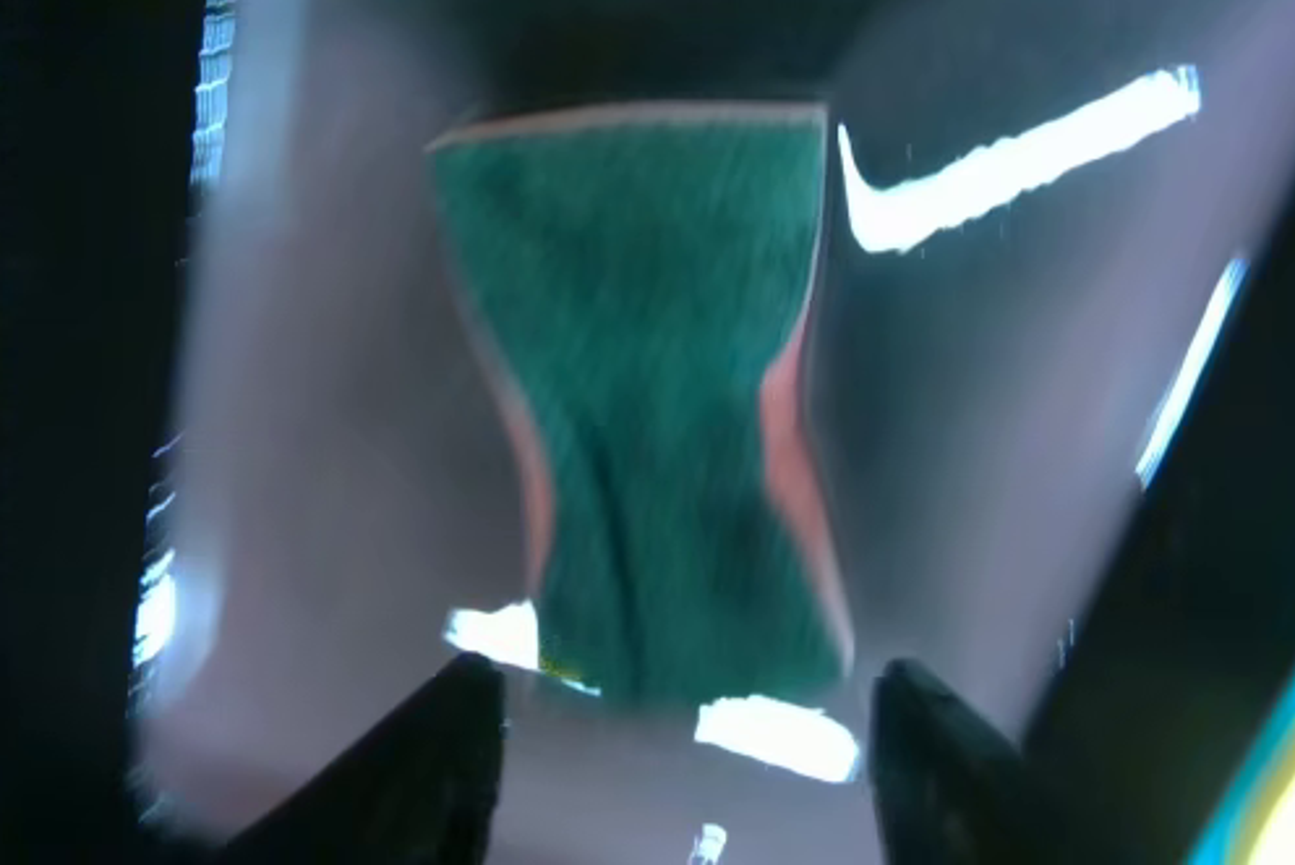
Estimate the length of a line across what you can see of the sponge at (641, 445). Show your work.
Physical size ≈ 9.0 cm
Endpoints: (625, 108), (654, 703)
Size in the image = √((654 - 625)² + (703 - 108)²) = 596 px
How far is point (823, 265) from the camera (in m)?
0.142
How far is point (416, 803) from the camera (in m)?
0.067
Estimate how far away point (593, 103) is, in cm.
13.7
